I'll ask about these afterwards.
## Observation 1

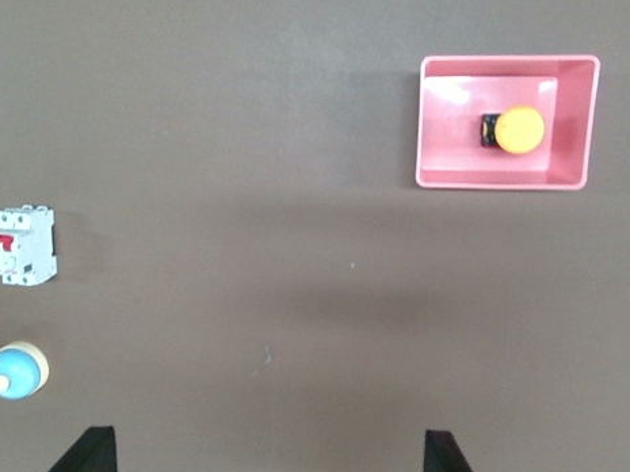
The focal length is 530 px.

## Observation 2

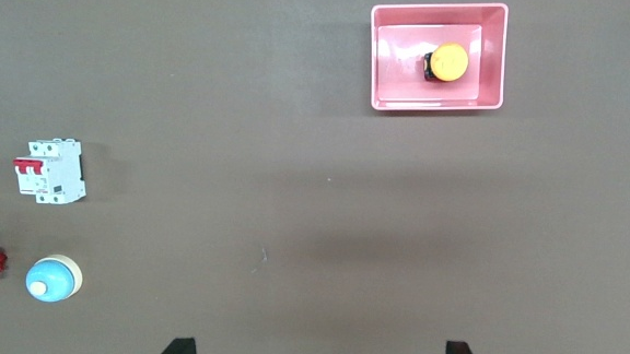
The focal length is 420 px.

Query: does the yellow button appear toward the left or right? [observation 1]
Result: Right
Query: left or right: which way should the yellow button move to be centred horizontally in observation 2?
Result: Left
